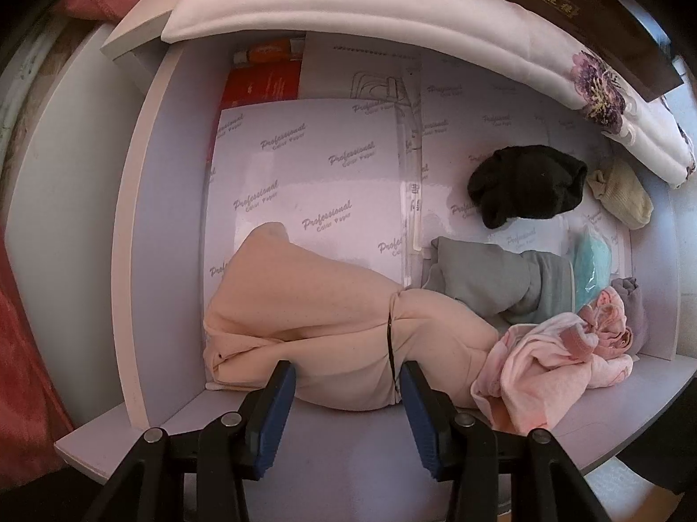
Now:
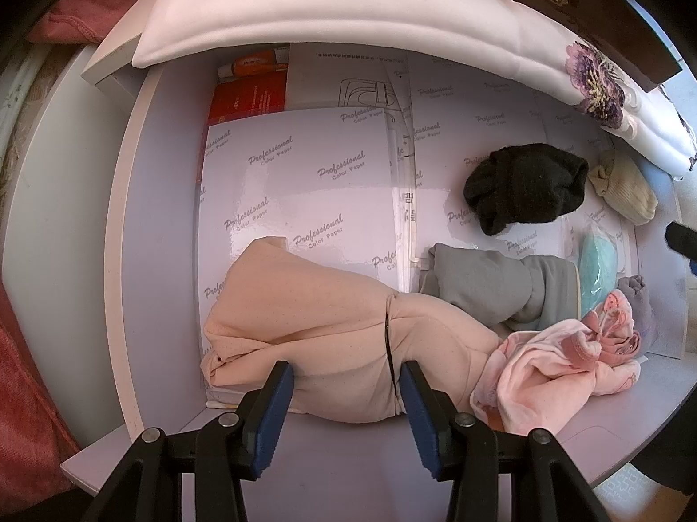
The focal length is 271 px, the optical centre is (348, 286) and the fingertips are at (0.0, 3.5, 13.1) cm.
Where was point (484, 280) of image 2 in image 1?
[486, 272]
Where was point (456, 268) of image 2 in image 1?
[459, 259]
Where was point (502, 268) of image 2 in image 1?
[502, 261]
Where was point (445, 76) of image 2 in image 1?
[456, 76]
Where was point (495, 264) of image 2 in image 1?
[496, 256]
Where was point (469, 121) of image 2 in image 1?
[476, 120]
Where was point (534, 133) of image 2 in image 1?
[537, 136]
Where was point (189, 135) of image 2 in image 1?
[202, 116]
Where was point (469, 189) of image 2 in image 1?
[474, 182]
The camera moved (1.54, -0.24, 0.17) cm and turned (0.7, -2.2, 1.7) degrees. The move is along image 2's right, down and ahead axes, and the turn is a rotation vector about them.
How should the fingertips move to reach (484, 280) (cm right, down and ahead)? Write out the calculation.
In image 1: (486, 272)
Lens distortion: too large to triangulate
Depth ≈ 13.8 cm
Right of the camera ≈ 7.6 cm
Down from the camera ≈ -0.3 cm
Offset = (right, down, depth) - fingertips = (7.6, -0.3, 13.8) - (0.0, 3.5, 13.1) = (7.6, -3.8, 0.7) cm
Would the fingertips close on that exact spot? no
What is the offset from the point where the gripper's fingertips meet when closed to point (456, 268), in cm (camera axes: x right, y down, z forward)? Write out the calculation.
In image 1: (459, 259)
Lens distortion: too large to triangulate
Depth ≈ 14.2 cm
Right of the camera ≈ 6.0 cm
Down from the camera ≈ -1.0 cm
Offset = (right, down, depth) - fingertips = (6.0, -1.0, 14.2) - (0.0, 3.5, 13.1) = (6.0, -4.5, 1.1) cm
Would the fingertips close on that exact spot? no
